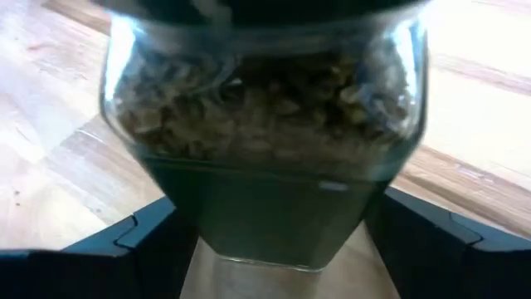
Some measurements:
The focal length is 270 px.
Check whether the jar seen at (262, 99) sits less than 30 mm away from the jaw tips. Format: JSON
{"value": false}
